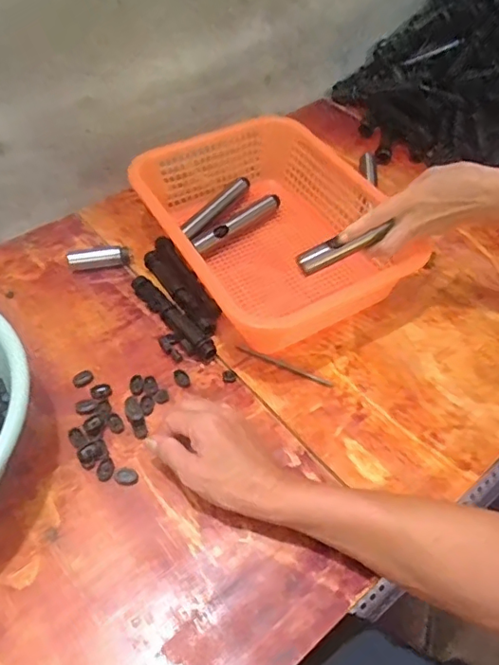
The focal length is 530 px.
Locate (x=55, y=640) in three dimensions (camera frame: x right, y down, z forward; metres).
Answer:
(-0.155, 0.246, 0.424)

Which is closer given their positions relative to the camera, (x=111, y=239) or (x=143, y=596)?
(x=143, y=596)

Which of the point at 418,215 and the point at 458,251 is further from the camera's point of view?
the point at 458,251

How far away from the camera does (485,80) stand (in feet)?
2.828

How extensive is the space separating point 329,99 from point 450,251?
39.6 centimetres

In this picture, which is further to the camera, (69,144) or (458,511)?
(69,144)

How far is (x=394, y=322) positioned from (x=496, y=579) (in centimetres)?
31.5

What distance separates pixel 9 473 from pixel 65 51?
1.557 ft

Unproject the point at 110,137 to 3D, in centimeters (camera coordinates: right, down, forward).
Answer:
(-18.9, -26.6, 72.6)

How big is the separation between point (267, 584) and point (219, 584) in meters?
0.040

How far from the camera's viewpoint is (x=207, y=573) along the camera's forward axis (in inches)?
18.03

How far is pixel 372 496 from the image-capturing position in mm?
442

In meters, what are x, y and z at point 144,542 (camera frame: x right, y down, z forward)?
(-0.093, 0.187, 0.474)

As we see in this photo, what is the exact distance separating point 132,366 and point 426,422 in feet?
1.048

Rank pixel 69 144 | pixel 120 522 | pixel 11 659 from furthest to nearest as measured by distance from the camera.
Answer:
pixel 69 144, pixel 120 522, pixel 11 659

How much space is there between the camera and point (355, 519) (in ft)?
1.401

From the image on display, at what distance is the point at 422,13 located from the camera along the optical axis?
0.940 m

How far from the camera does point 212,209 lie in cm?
73.8

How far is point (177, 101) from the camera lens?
0.766 meters

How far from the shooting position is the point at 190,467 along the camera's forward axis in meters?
0.461

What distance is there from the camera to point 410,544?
1.341 feet

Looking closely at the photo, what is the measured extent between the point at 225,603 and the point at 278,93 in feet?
2.482

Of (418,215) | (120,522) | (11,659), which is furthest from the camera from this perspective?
(418,215)
